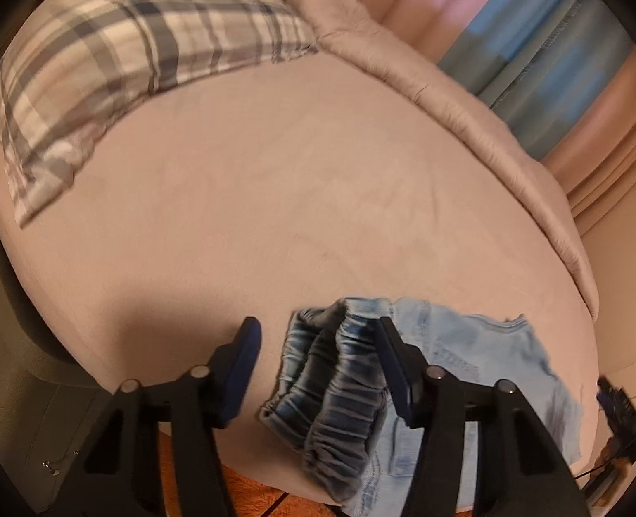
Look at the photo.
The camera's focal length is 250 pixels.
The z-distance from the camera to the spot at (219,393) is 7 centimeters.
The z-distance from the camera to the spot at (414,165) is 33 centimeters.
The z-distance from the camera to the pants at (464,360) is 17 centimeters.
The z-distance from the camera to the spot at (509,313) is 26 centimeters.
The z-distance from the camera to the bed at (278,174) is 21 centimeters.
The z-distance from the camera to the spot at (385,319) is 11 centimeters.
